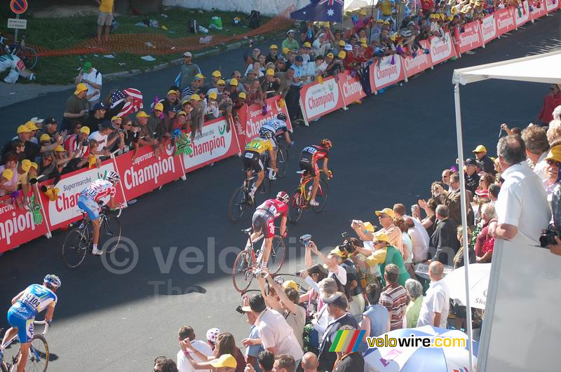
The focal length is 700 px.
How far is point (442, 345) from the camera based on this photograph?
271 inches

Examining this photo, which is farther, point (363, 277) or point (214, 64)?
point (214, 64)

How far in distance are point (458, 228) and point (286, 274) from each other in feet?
10.1

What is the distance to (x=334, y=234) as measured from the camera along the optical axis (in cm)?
1341

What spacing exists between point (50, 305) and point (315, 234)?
19.3 feet

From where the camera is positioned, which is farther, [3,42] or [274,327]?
[3,42]

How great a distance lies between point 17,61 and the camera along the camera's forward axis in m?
19.9

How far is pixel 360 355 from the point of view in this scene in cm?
693

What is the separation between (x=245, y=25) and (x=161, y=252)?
57.6 ft

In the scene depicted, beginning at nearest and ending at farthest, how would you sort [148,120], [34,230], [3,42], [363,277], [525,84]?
[363,277] → [34,230] → [148,120] → [3,42] → [525,84]

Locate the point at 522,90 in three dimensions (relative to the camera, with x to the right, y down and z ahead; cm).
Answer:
(819, -326, 2372)

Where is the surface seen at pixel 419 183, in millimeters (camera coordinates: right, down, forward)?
(3195, -64, 16062)

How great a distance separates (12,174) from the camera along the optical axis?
11562 mm

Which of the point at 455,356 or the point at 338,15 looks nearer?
the point at 455,356

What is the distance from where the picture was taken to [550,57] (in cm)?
630

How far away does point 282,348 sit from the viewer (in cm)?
780

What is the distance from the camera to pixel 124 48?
23.0 meters

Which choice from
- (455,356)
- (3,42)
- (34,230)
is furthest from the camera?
(3,42)

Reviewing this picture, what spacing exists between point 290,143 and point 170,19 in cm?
1411

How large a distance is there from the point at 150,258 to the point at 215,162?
4961 mm

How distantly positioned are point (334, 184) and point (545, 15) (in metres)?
25.2

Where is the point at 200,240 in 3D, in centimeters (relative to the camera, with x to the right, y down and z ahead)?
(-146, 100, 1282)

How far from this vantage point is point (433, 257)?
10.8 meters
